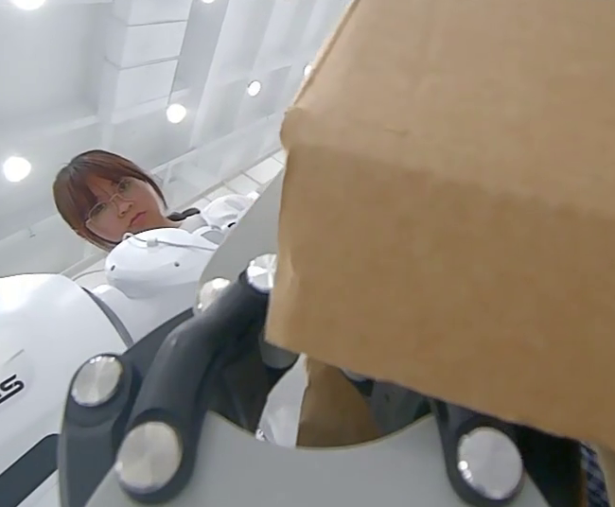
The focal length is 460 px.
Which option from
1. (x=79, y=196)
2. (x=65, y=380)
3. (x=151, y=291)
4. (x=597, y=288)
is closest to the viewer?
(x=597, y=288)

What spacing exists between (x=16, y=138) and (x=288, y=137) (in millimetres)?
4602

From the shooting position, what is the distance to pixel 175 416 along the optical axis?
0.233 feet

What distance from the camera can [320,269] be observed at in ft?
0.232

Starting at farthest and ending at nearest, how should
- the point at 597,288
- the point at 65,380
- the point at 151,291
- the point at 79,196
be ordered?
1. the point at 79,196
2. the point at 151,291
3. the point at 65,380
4. the point at 597,288

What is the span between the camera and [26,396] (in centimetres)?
34.4

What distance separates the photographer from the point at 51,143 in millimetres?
4075

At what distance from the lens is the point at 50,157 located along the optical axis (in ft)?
13.707

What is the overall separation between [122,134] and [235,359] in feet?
16.392

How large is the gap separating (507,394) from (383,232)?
0.029 m

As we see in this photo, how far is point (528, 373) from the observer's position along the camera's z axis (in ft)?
0.220

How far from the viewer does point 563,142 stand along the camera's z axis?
0.216 feet

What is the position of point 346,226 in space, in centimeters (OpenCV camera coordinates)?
(0.6, -0.4, 6.9)

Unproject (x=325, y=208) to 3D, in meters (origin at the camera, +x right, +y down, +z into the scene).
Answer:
(0.002, -0.007, 0.069)

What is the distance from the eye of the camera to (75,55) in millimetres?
3764

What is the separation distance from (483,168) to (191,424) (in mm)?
56

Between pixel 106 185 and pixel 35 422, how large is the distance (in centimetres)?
58.9

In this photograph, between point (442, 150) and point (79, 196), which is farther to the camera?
point (79, 196)

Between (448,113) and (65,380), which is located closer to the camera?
(448,113)

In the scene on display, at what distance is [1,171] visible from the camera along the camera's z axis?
3.915m

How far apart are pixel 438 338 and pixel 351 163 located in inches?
1.14

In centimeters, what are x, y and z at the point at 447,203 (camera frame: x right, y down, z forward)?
(2.0, -0.7, 6.5)

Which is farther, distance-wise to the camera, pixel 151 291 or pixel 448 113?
pixel 151 291
